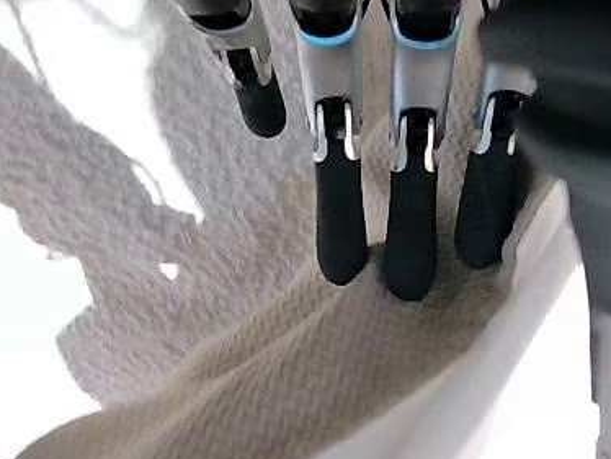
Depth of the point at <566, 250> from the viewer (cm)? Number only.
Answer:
12.7
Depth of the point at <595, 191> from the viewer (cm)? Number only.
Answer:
6.3
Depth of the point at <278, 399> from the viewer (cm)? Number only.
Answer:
12.7
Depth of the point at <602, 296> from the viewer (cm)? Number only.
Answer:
7.1
